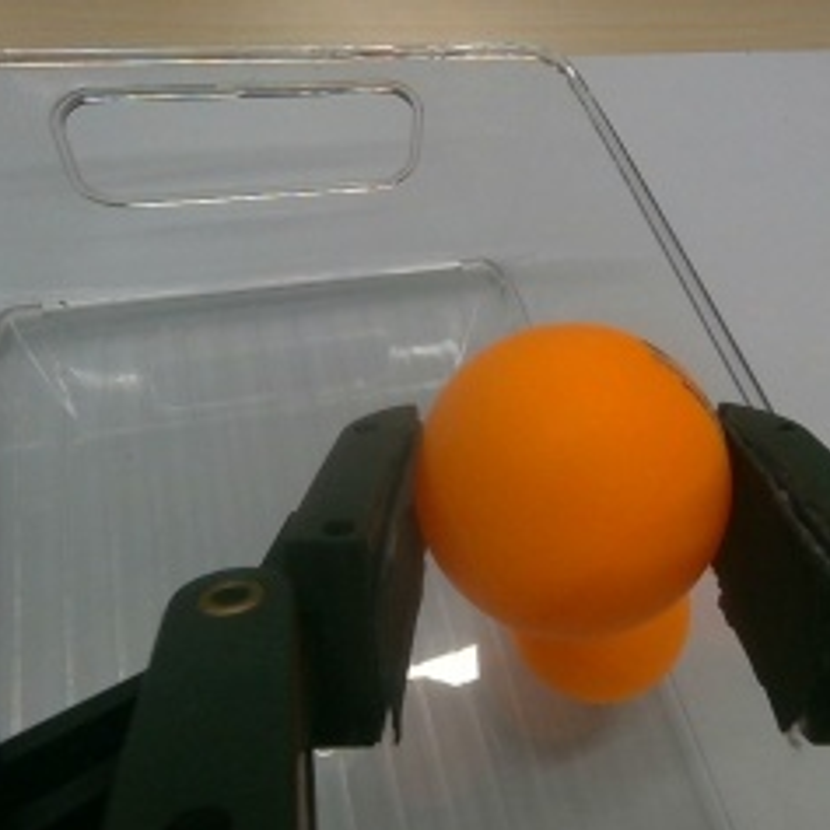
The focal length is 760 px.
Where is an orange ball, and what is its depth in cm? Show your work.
Pixel: (600, 670)
Edge pixels: (536, 673), (681, 645)
Span in the image = √((681 − 536)² + (673 − 645)²) = 148 px
Actual span ≈ 3.2 cm
Distance from the camera = focal length × actual span / span in the image = 760 × 3.2 / 148 = 16.4 cm
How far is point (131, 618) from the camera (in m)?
0.177
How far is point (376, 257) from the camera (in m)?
0.248
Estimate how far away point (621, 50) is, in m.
0.381
